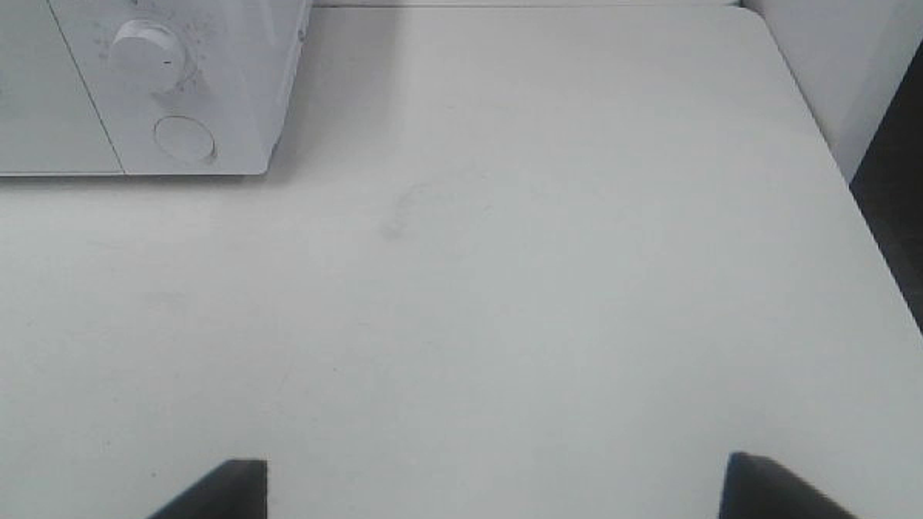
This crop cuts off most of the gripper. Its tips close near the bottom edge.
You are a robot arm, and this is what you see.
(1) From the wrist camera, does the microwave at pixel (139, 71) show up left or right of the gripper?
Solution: left
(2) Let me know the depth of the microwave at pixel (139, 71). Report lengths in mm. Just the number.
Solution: 431
